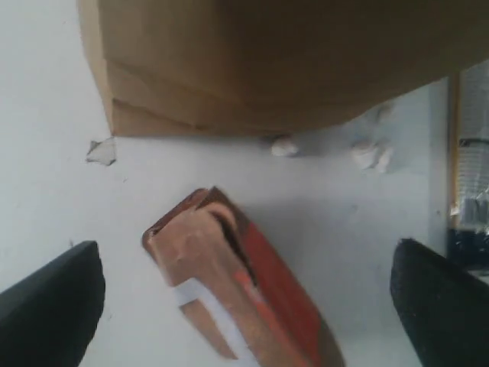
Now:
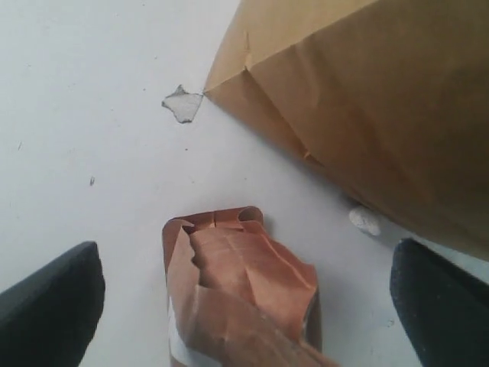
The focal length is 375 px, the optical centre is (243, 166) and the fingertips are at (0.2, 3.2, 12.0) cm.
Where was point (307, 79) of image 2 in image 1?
[133, 77]
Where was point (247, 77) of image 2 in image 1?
[117, 102]
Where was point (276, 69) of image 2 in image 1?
[118, 84]
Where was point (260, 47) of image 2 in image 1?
[105, 78]
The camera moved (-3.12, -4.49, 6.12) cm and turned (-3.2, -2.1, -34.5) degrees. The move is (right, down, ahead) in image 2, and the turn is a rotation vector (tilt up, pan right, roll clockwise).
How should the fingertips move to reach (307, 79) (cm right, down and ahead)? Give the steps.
Match in image 1: (133, 77)
Lens distortion: small
With the camera's turn undone = (133, 77) rotated by (3.2, 2.1, 34.5) degrees = (221, 13)
Parallax in x = 221 − 307 = -86 px
Pixels from centre = 221 − 243 = -22 px
Depth = (focal length × move right − pixels from centre × move ahead) ÷ parallax = (375 × (-3.12) − (-22) × 6.12) ÷ (-86) = (-1170 − (-134.64)) ÷ (-86) = -1035.36 ÷ (-86) = 12.0 cm
Right of the camera = (x − centre x) × depth ÷ focal length = (307 − 243) × 12.0 ÷ 375 = 2.0 cm
Down from the camera = (y − centre y) × depth ÷ focal length = (79 − 166) × 12.0 ÷ 375 = -2.8 cm
From the fingertips = (right, down, depth) − fingertips = (2.0, -2.8, 12.0) − (0.2, 3.2, 12.0) = (1.8, -6.0, 0.0) cm
Between the fingers? no
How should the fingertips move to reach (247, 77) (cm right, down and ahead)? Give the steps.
Match in image 1: (117, 102)
Lens distortion: small
With the camera's turn undone = (117, 102) rotated by (3.2, 2.1, 34.5) degrees = (194, 25)
Parallax in x = 194 − 247 = -53 px
Pixels from centre = 194 − 243 = -49 px
Depth = (focal length × move right − pixels from centre × move ahead) ÷ parallax = (375 × (-3.12) − (-49) × 6.12) ÷ (-53) = (-1170 − (-299.88)) ÷ (-53) = -870.12 ÷ (-53) = 16.4 cm
Right of the camera = (x − centre x) × depth ÷ focal length = (247 − 243) × 16.4 ÷ 375 = 0.2 cm
Down from the camera = (y − centre y) × depth ÷ focal length = (77 − 166) × 16.4 ÷ 375 = -3.9 cm
From the fingertips = (right, down, depth) − fingertips = (0.2, -3.9, 16.4) − (0.2, 3.2, 12.0) = (0.0, -7.1, 4.4) cm
Between the fingers? no
